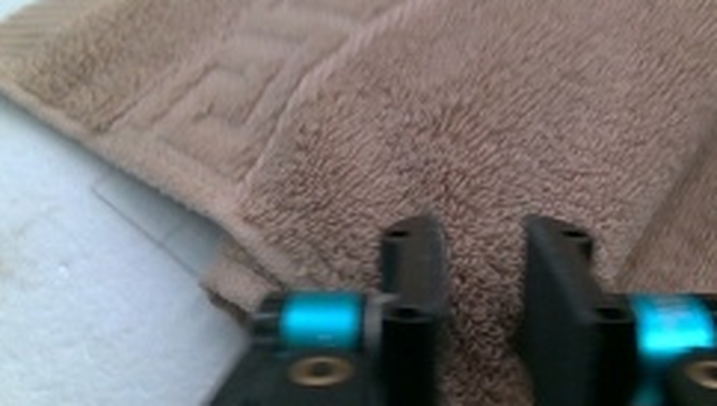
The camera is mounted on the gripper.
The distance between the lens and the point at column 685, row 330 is 7.4 cm.
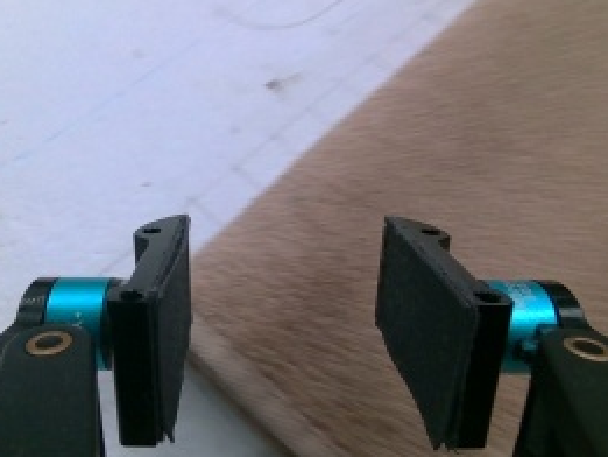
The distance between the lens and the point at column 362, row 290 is 15.5 cm.
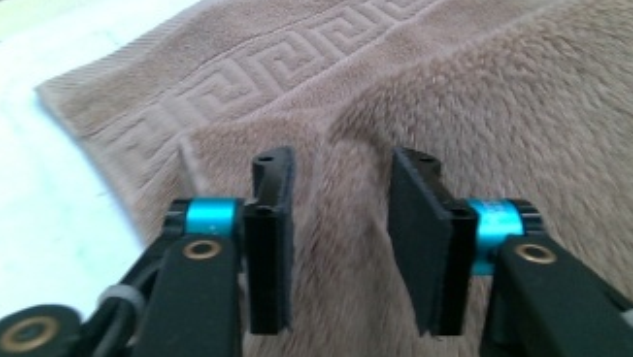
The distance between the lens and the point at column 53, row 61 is 24.2 cm.
